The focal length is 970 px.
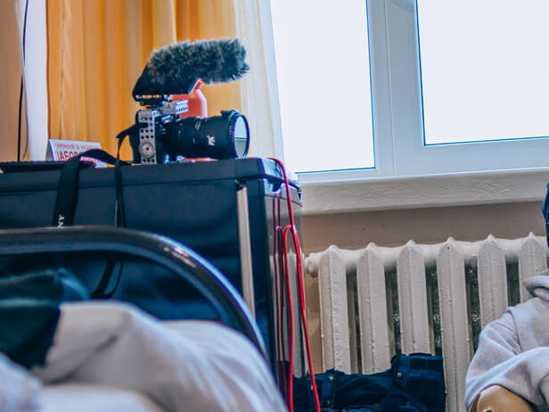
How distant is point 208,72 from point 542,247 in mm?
989

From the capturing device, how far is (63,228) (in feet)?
3.77

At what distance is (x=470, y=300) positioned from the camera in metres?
2.50

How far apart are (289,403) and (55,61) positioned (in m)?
1.03

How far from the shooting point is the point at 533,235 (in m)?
2.41

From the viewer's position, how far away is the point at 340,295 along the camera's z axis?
2427mm

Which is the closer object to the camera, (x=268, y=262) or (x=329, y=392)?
(x=268, y=262)

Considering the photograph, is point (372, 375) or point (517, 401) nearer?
point (517, 401)

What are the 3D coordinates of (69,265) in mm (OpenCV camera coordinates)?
(-358, 105, 1721)

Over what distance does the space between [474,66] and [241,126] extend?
33.5 inches

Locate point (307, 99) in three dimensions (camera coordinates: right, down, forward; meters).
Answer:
(0.10, -0.30, 2.74)

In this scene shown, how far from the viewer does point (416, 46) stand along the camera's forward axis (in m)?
2.70

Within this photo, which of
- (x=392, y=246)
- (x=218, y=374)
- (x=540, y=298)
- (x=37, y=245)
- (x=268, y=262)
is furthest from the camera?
(x=392, y=246)

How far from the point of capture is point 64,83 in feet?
7.71

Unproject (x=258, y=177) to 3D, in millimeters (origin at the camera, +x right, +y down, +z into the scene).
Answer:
(-28, -51, 1736)

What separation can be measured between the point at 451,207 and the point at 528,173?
228 mm

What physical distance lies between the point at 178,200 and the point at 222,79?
35 cm

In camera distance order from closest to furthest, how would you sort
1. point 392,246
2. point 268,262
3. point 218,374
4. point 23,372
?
point 23,372
point 218,374
point 268,262
point 392,246

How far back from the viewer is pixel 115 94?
7.76ft

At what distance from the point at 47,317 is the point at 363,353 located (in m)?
1.75

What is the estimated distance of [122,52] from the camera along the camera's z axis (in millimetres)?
2393

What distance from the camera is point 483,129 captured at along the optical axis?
8.82ft

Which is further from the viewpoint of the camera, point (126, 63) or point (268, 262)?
point (126, 63)
